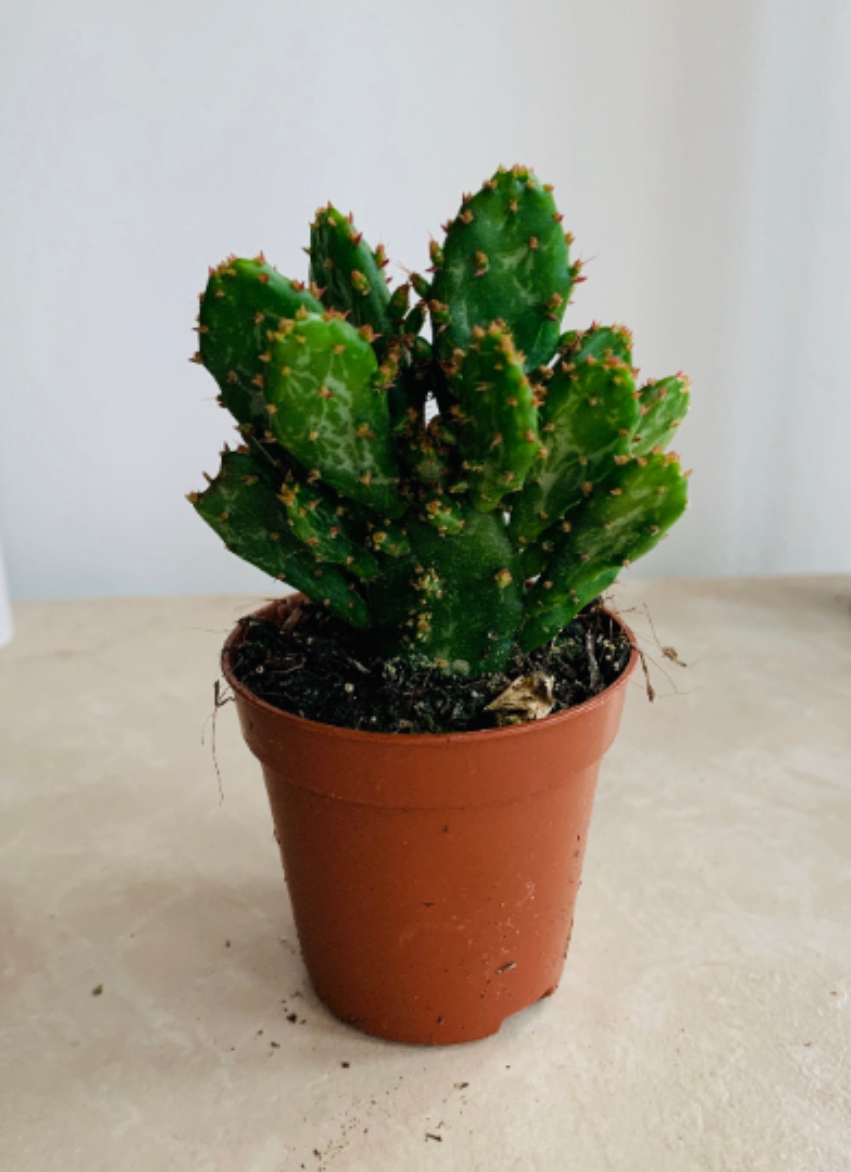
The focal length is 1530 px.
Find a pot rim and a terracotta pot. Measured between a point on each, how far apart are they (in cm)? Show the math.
Pot rim: pixel (420, 739), depth ~ 23.0 cm
Terracotta pot: pixel (430, 856), depth ~ 24.0 cm
Offset across the image ~ 1.9 cm
Depth offset = 24.0 - 23.0 = 1.0 cm
Straight-line distance = sqrt(offset across the image**2 + depth offset**2) = sqrt(1.9**2 + 1.0**2) = 2.1 cm
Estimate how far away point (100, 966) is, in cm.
27.5
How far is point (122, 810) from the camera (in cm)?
32.8
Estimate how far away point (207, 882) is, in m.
0.300
